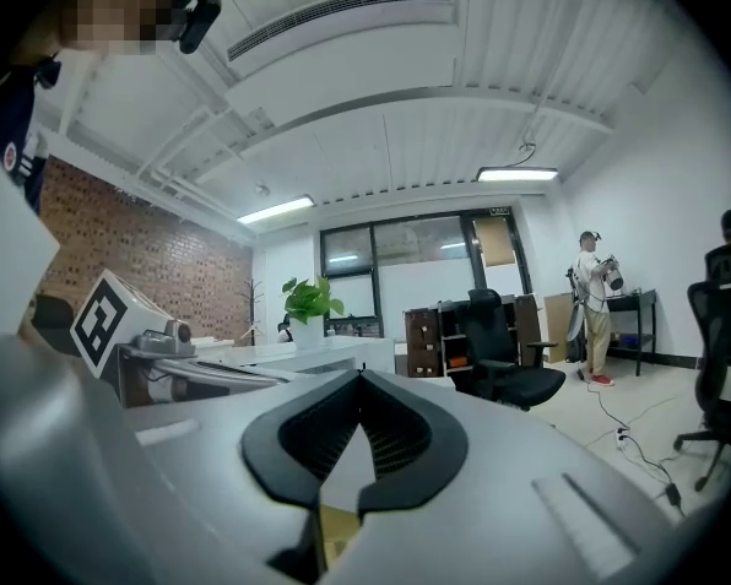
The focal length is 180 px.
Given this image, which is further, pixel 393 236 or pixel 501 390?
pixel 393 236

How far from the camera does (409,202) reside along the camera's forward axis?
102.46 inches

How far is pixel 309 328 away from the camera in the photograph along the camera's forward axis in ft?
1.553

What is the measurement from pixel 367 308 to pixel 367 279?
0.479 m

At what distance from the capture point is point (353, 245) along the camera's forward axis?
10.237 feet

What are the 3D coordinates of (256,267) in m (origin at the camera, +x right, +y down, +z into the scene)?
(-1.990, -0.439, 3.085)

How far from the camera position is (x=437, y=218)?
9.367 feet

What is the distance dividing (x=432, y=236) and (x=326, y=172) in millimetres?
1874

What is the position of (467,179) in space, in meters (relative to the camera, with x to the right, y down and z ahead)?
(1.558, -1.697, 2.318)

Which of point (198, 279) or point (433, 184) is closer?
point (198, 279)

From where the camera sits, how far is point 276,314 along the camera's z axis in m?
2.916

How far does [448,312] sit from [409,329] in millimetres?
390

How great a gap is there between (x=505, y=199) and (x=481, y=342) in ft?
8.690

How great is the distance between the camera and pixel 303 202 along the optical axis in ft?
6.740

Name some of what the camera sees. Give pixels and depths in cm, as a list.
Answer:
- plant [306,302]: 47.9 cm

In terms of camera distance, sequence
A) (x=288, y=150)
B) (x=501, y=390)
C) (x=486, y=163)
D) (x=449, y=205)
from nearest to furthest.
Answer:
(x=501, y=390) < (x=288, y=150) < (x=486, y=163) < (x=449, y=205)

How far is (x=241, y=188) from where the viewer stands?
209.0cm

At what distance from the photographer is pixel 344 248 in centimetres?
315.2
